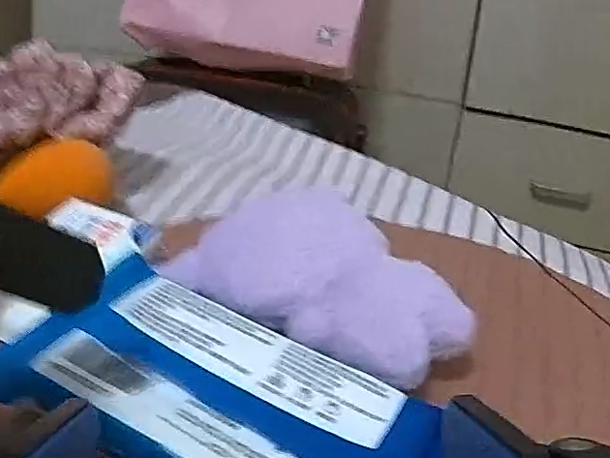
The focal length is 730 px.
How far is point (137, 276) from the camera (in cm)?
23.9
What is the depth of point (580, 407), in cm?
24.4
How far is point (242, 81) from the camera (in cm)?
91.5
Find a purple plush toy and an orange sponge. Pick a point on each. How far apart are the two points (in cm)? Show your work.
Purple plush toy: pixel (298, 260), depth ≈ 24.7 cm
Orange sponge: pixel (62, 169), depth ≈ 29.1 cm
Difference across the image ≈ 10.2 cm
Depth difference = 29.1 - 24.7 = 4.4 cm
Distance = √(difference across the image² + depth difference²) = √(10.2² + 4.4²) = 11.1 cm
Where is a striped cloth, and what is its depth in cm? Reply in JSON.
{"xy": [191, 156], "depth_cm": 38.8}
